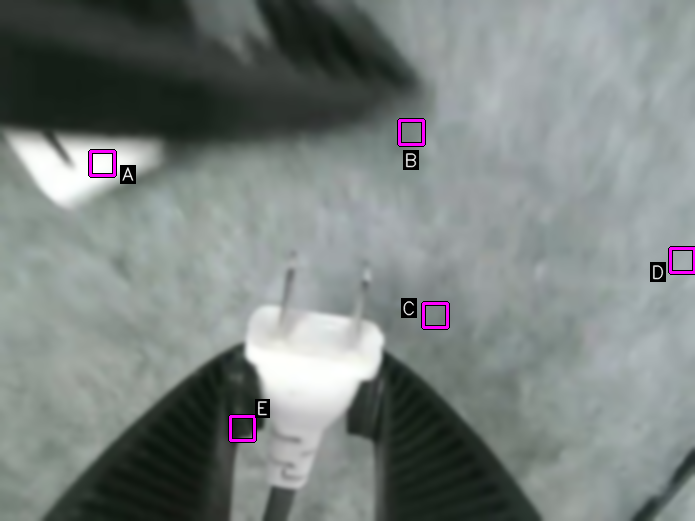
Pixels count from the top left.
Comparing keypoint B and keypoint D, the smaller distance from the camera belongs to keypoint B.
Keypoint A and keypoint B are 0.080 metres apart.
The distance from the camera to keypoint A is 0.134 metres.
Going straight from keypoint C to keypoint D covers 0.084 metres.
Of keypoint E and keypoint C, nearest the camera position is keypoint E.
